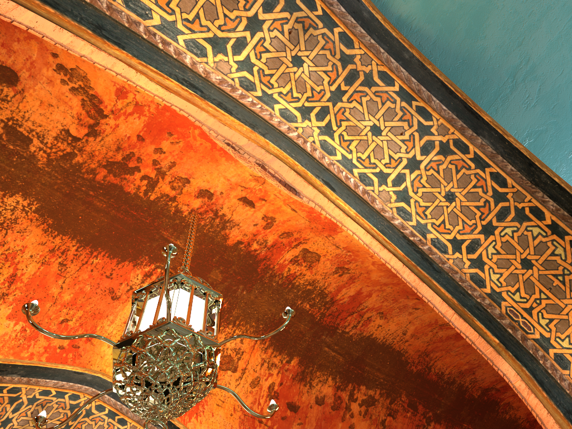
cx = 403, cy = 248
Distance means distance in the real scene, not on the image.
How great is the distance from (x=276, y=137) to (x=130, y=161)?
4.61ft

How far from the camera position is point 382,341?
5.29 meters

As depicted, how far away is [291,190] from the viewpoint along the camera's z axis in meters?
3.31

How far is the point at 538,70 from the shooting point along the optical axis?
358 centimetres

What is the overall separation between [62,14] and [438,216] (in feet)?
7.51

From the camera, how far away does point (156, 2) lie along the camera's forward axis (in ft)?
7.53

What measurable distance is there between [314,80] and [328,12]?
41 centimetres

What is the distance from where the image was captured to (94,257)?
3762 millimetres

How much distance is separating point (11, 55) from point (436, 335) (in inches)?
174

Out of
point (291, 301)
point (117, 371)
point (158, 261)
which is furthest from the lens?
point (291, 301)

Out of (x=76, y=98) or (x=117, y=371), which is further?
(x=76, y=98)

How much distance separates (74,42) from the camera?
218 centimetres

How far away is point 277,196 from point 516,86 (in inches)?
80.9

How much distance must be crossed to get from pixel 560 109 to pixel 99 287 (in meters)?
3.89

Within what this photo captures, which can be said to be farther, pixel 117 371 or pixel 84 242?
pixel 84 242

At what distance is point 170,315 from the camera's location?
2170 millimetres

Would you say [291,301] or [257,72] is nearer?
[257,72]

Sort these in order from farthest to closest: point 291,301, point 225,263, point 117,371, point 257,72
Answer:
point 291,301
point 225,263
point 257,72
point 117,371

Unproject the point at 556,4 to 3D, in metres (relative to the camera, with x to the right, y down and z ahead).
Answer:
(1.08, -1.75, 3.40)

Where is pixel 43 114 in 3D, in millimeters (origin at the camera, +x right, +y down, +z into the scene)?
(-2581, -965, 3419)

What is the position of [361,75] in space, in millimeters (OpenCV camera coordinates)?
(-277, -1140, 3136)

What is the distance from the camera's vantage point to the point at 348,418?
5.00 meters

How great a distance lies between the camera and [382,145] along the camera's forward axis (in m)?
3.25
